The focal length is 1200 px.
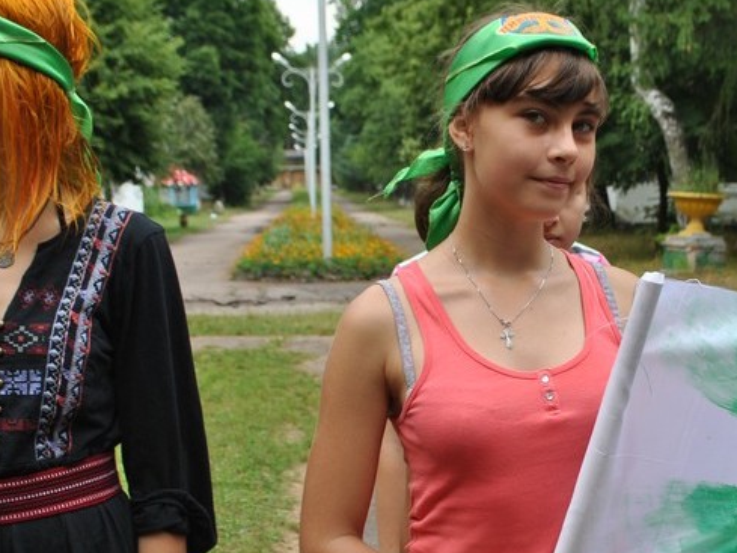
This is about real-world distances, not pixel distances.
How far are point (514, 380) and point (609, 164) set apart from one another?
90.4ft

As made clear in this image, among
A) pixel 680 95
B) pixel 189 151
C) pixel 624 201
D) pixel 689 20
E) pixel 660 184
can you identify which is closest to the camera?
pixel 689 20

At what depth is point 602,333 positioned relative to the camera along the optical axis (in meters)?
1.98

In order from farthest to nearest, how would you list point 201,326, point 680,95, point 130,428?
point 680,95, point 201,326, point 130,428

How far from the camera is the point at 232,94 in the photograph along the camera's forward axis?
2983 inches

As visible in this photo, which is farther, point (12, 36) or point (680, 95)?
point (680, 95)

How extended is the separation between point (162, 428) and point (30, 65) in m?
0.69

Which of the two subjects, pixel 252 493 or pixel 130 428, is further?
pixel 252 493

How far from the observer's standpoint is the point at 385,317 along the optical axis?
1921 millimetres

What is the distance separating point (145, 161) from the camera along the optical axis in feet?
114

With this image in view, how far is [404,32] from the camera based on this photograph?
45.6m

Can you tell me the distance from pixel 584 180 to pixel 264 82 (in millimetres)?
78186

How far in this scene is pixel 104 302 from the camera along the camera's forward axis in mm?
2164

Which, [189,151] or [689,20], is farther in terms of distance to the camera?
[189,151]

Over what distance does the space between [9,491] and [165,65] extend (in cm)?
3390

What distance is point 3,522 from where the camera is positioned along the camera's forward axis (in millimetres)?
2059

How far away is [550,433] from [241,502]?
5.31 m

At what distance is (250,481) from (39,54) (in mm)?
5428

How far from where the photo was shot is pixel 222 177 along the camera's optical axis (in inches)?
2689

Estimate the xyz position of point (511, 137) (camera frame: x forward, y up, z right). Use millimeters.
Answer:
(1902, 220, 228)

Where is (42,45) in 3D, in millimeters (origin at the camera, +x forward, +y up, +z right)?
(2251, 417, -586)

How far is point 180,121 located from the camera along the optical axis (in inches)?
2257

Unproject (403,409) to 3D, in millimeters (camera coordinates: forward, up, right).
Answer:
(1888, -208, 55)
